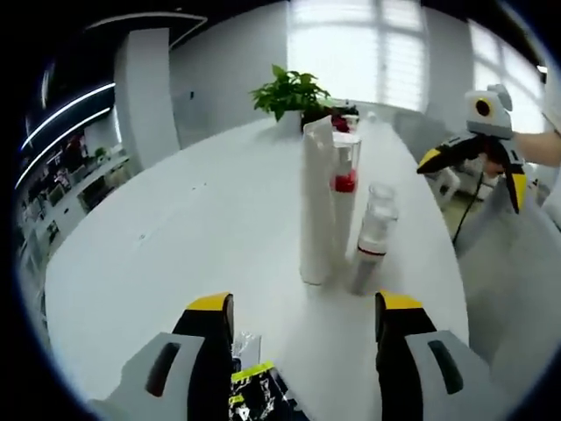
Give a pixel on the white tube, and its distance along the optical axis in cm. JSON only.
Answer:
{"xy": [316, 206], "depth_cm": 12.8}

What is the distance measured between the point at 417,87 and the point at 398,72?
28.4 cm

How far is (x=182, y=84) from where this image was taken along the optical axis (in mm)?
2045

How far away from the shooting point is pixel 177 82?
2022mm

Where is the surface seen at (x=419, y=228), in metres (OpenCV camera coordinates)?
(0.227, 0.023, 0.298)

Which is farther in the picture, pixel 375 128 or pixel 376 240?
pixel 375 128

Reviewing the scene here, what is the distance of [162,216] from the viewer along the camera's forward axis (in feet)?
1.158

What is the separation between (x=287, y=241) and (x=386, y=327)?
22.7 centimetres

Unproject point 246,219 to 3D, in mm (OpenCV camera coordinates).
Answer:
(-96, 6, 333)

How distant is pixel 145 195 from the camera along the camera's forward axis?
452 millimetres

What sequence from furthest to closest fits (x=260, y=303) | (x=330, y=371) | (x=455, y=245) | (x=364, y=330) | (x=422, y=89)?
1. (x=422, y=89)
2. (x=455, y=245)
3. (x=260, y=303)
4. (x=364, y=330)
5. (x=330, y=371)

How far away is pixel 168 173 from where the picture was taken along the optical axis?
1.918 ft

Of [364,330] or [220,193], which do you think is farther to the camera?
[220,193]

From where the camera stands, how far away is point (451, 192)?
0.973m

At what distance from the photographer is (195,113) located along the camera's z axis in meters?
2.326

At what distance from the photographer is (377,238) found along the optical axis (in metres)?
0.148

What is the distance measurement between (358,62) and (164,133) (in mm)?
2684

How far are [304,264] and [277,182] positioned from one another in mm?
308
